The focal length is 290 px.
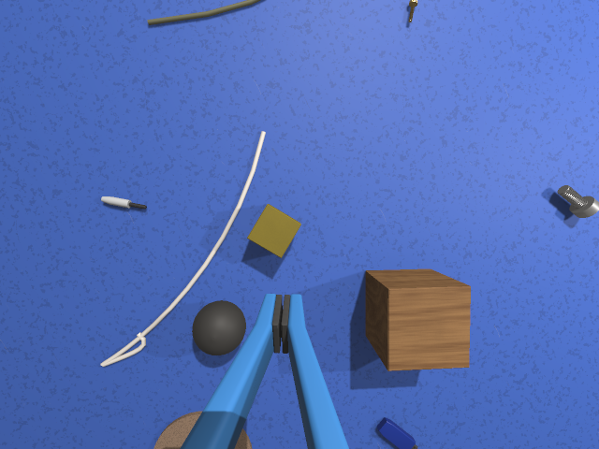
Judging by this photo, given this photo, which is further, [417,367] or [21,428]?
[21,428]

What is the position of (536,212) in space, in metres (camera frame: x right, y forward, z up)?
(0.220, 0.273, 0.011)

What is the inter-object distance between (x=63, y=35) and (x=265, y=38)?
0.543 feet

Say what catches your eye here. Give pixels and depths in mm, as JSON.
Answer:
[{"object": "bolt", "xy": [412, 6], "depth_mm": 251}, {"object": "plug", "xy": [122, 202], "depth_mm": 246}, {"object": "block", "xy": [274, 230], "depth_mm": 230}, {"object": "ball", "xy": [219, 327], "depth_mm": 223}]

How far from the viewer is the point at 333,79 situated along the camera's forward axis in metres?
0.256

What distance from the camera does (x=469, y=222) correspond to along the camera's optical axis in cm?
27.0

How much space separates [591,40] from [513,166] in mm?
132

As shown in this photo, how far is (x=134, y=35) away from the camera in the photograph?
0.804 feet

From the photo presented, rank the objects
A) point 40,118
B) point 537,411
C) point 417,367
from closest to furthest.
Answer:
point 417,367
point 40,118
point 537,411

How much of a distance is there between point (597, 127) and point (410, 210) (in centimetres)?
19.0

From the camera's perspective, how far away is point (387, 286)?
0.214m

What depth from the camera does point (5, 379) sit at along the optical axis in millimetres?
257

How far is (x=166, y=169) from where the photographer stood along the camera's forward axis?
0.831 ft

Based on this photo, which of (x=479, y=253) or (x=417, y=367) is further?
(x=479, y=253)

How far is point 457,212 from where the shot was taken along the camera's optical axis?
269 millimetres

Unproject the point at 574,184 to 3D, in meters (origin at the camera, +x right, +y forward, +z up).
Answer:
(0.255, 0.273, 0.037)

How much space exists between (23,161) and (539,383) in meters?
0.508

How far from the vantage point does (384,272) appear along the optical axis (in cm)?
25.8
